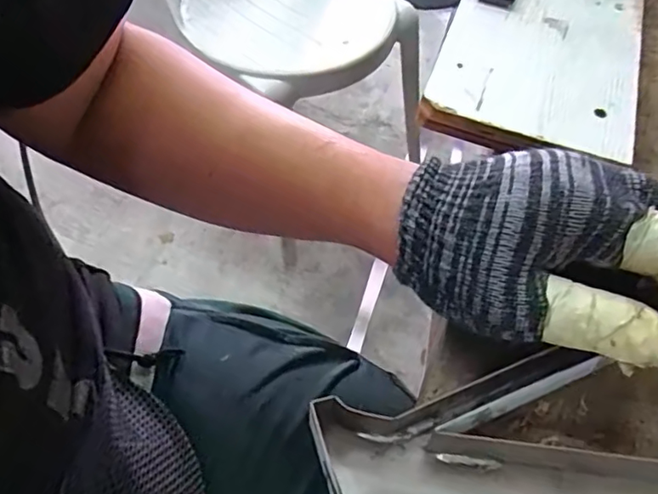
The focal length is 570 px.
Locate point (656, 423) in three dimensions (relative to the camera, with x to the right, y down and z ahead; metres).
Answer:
(0.143, 0.076, 0.252)

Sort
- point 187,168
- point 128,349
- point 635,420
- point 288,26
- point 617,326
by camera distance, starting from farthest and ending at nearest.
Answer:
1. point 288,26
2. point 128,349
3. point 187,168
4. point 635,420
5. point 617,326

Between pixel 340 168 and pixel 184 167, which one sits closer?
pixel 340 168

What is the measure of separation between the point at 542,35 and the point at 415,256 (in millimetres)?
216

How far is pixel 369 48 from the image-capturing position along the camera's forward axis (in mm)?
957

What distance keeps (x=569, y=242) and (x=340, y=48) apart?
0.813m

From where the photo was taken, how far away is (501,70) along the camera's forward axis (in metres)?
0.352

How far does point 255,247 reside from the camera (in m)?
1.233

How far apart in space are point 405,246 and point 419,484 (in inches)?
3.87

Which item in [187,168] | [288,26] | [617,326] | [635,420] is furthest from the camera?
[288,26]

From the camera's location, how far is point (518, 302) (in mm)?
231

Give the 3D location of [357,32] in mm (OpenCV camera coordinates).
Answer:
(49, -373, 965)

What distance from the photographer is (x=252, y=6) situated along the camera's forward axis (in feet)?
3.456

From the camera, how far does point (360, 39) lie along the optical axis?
0.960 metres

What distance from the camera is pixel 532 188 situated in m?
0.239

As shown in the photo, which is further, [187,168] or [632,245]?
[187,168]

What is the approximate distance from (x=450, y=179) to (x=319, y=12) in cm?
85.6

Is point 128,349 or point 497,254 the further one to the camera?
point 128,349

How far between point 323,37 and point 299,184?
0.762 m

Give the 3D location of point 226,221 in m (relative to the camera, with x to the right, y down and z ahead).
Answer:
(-0.062, -0.016, 0.343)

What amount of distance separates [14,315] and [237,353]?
0.523ft

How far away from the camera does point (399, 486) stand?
234 mm

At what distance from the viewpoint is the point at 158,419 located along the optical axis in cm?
35.0
